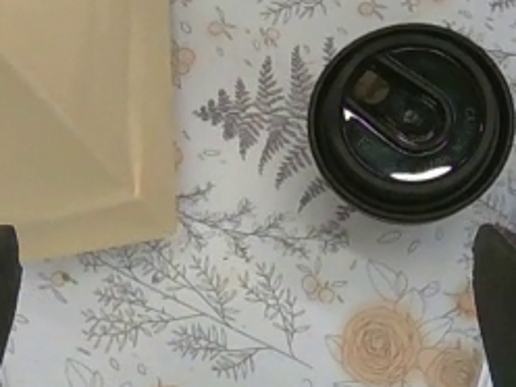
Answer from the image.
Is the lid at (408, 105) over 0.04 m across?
yes
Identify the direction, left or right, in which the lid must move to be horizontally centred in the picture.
left
